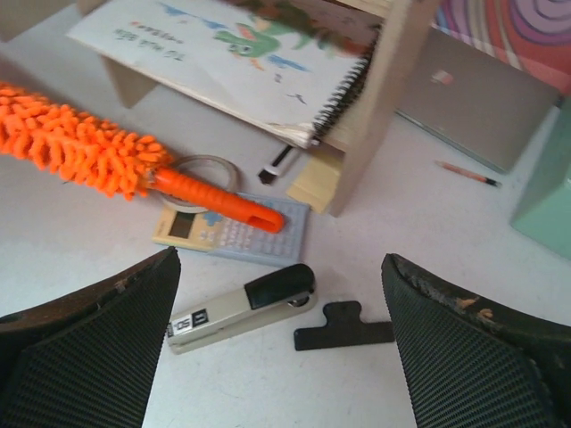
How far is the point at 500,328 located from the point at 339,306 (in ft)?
0.949

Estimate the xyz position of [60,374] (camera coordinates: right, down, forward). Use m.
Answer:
(-0.047, 0.033, 0.074)

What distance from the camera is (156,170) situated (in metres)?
0.350

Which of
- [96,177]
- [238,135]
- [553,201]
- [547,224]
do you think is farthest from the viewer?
[238,135]

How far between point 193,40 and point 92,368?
342 mm

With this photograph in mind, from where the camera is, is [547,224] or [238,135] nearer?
[547,224]

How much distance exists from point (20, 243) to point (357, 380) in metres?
0.383

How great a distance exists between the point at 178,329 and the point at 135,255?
11.4 centimetres

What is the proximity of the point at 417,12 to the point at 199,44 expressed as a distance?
0.208 m

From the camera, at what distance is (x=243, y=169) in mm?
444

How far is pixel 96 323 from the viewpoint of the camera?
0.086 meters

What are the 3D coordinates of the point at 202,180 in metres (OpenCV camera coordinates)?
(-0.100, -0.046, 0.432)

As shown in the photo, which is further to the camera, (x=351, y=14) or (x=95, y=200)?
(x=95, y=200)

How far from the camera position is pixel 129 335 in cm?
10.3

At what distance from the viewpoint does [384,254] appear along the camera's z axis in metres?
0.397

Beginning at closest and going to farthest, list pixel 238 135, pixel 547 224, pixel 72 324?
1. pixel 72 324
2. pixel 547 224
3. pixel 238 135

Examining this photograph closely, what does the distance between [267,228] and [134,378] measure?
0.915 feet

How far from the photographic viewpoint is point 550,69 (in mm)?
565

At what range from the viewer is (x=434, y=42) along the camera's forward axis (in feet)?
1.874

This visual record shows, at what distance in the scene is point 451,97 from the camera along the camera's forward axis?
0.509 meters

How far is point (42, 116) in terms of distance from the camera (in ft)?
1.081

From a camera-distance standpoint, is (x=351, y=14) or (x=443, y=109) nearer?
(x=351, y=14)

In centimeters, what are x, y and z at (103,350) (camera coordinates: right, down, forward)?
(-4.6, 3.4, 9.0)
